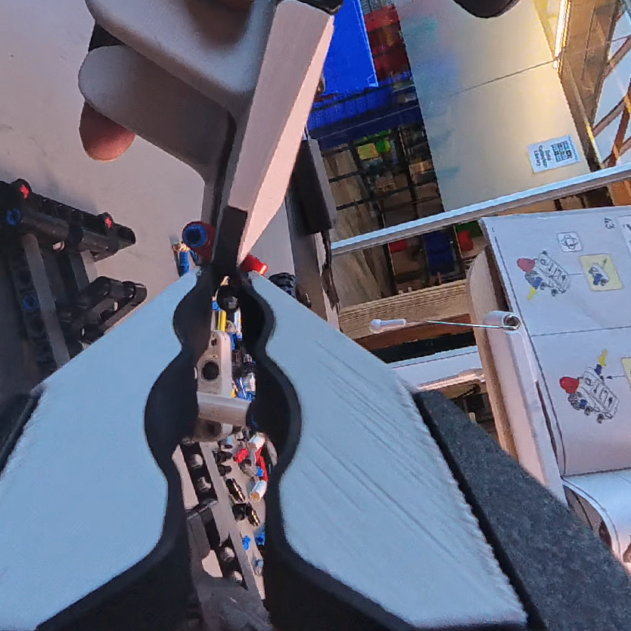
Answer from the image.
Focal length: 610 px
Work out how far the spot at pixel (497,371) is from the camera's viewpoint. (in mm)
approximately 444 mm
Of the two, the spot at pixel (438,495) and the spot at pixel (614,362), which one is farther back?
the spot at pixel (614,362)
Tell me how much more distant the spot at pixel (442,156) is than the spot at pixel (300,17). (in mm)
approximately 4454 mm
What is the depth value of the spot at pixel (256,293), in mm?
approximately 124 mm
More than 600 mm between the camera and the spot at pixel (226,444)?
no
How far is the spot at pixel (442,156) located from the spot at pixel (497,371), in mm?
approximately 4377 mm
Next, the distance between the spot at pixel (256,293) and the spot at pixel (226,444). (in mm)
approximately 211 mm
